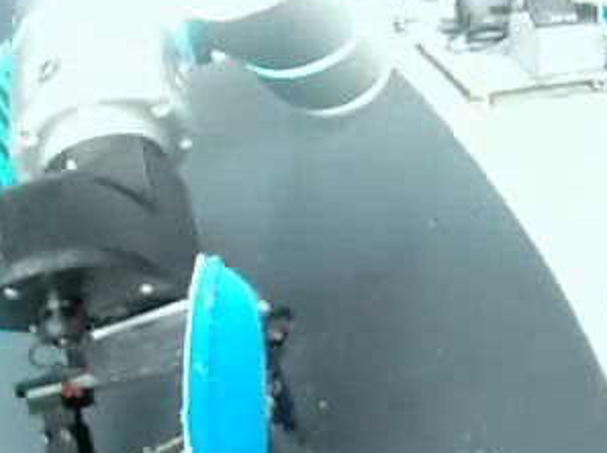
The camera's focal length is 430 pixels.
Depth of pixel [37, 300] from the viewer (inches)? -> That's 4.8 inches.
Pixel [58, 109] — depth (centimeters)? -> 15.8 centimeters.
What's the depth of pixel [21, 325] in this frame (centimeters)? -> It's 13.6 centimeters away.
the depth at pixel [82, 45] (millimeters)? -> I'd say 164 millimeters.
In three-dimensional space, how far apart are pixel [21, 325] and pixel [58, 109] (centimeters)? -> Roughly 9.2 centimeters in a straight line.
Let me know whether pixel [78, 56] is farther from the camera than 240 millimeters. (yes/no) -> No.
